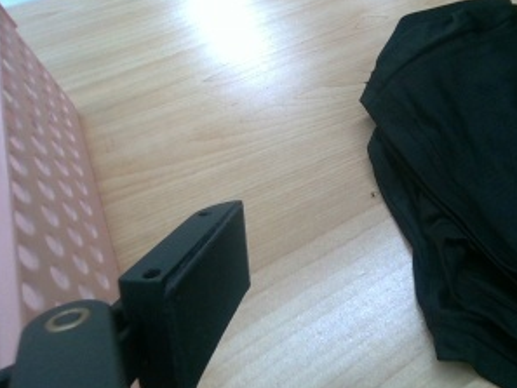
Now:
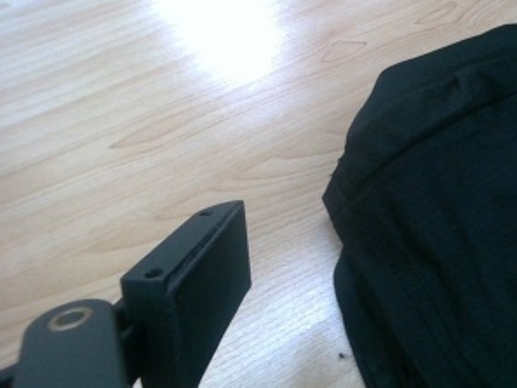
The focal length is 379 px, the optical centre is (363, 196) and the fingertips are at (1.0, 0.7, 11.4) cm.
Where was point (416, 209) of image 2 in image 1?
[424, 93]
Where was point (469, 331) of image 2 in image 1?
[459, 165]
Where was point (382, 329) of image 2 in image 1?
[401, 171]
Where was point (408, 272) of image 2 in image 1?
[418, 131]
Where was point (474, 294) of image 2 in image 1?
[463, 144]
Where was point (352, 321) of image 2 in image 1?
[380, 170]
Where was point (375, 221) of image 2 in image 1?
[396, 102]
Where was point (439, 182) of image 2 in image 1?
[439, 77]
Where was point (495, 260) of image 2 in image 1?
[478, 123]
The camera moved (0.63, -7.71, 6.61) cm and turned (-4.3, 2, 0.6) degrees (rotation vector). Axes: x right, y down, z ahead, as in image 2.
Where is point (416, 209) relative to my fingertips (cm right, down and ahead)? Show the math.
Match in image 1: (424, 93)
Lens distortion: small
With the camera's turn undone = (424, 93) rotated by (4.3, -2, -0.6) degrees = (411, 62)
Disparity in y = 62 - 209 = -147 px
Pixels from centre = 62 - 196 = -134 px
Depth = (focal length * move down - pixels from centre * move ahead) / disparity = (379 * (-7.71) - (-134) * 6.61) / (-147) = (-2922.09 - (-885.74)) / (-147) = -2036.35 / (-147) = 13.9 cm
Right of the camera = (x - centre x) * depth / focal length = (416 - 363) * 13.9 / 379 = 1.9 cm
Down from the camera = (y - centre y) * depth / focal length = (209 - 196) * 13.9 / 379 = 0.5 cm
From the fingertips = (right, down, depth) - fingertips = (1.9, 0.5, 13.9) - (1.0, 0.7, 11.4) = (0.9, -0.2, 2.5) cm
Between the fingers? no
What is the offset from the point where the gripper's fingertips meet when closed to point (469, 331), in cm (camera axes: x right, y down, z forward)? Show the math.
Match in image 1: (459, 165)
Lens distortion: small
With the camera's turn undone = (459, 165) rotated by (4.3, -2, -0.6) degrees = (445, 136)
Disparity in y = 136 - 331 = -195 px
Pixels from centre = 136 - 196 = -60 px
Depth = (focal length * move down - pixels from centre * move ahead) / disparity = (379 * (-7.71) - (-60) * 6.61) / (-195) = (-2922.09 - (-396.6)) / (-195) = -2525.49 / (-195) = 13.0 cm
Right of the camera = (x - centre x) * depth / focal length = (469 - 363) * 13.0 / 379 = 3.6 cm
Down from the camera = (y - centre y) * depth / focal length = (331 - 196) * 13.0 / 379 = 4.6 cm
From the fingertips = (right, down, depth) - fingertips = (3.6, 4.6, 13.0) - (1.0, 0.7, 11.4) = (2.6, 3.9, 1.6) cm
Between the fingers? no
